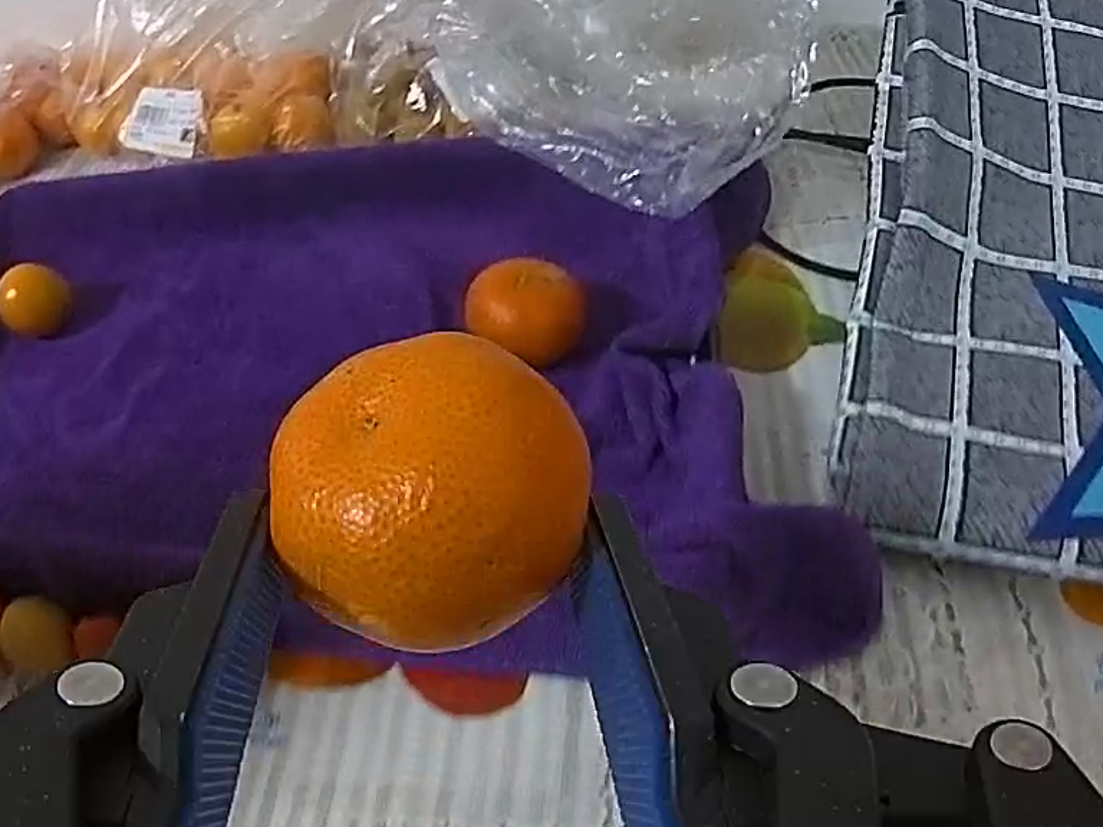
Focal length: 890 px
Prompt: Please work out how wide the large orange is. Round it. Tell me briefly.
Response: About 4cm.

